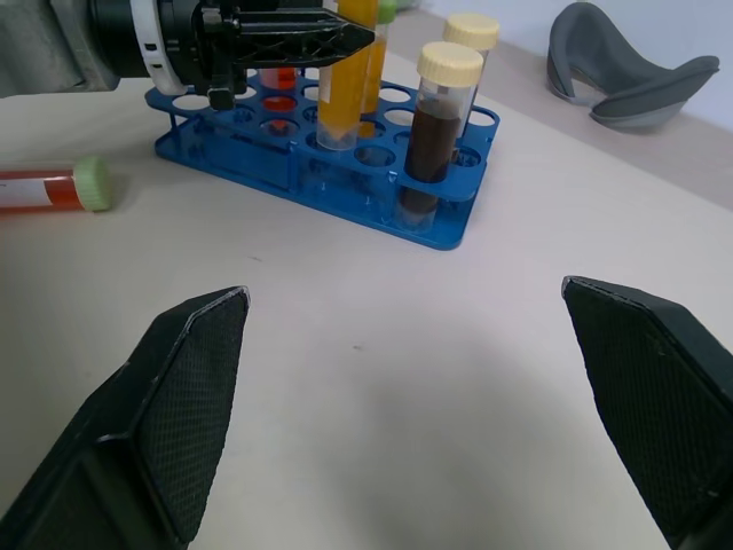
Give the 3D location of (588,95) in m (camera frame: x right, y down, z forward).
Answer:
(0.276, -0.221, 0.554)

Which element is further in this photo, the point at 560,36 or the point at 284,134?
the point at 560,36

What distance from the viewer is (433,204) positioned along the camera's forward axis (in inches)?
11.67

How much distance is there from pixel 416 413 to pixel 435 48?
188 mm

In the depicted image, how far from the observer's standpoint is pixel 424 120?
25.5 centimetres

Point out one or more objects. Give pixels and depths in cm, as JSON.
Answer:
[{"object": "red tube", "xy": [52, 189], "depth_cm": 27.2}, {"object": "blue rack", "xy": [343, 162], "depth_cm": 29.1}]

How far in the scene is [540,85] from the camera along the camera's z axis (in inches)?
21.88

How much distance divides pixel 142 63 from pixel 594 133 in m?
0.44

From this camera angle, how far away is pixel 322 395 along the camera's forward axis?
0.720 feet

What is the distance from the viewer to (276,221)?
12.16 inches

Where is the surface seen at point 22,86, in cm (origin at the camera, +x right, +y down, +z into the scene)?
(-17.6, -9.9, 23.4)

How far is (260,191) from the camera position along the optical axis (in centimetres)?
33.0

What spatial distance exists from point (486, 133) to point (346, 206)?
0.389 ft

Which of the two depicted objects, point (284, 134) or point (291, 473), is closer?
point (291, 473)

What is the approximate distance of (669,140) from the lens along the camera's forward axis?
48.8 cm

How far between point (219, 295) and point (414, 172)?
21.1cm

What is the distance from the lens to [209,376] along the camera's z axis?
3.06 inches

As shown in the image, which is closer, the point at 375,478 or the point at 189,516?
the point at 189,516
